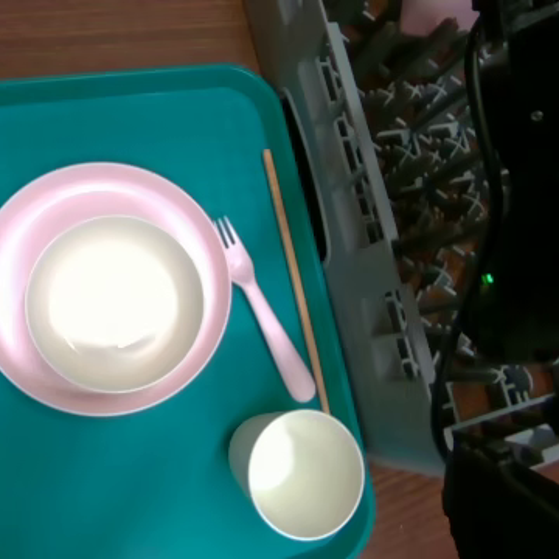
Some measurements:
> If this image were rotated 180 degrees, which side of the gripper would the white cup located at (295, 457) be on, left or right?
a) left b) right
a)
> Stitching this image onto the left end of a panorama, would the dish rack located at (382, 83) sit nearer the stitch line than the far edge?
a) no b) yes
b)
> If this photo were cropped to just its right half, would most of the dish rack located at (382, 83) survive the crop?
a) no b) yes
b)
